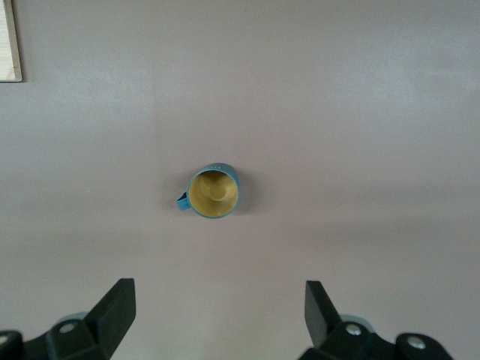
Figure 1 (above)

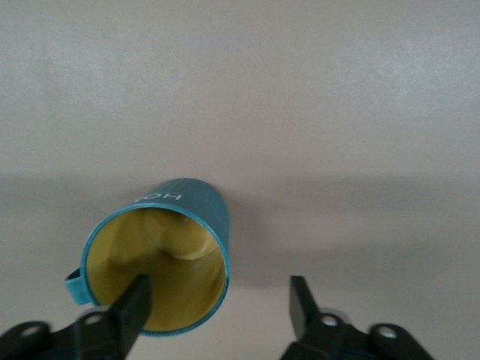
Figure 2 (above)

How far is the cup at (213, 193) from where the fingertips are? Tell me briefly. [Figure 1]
396 millimeters, roughly.
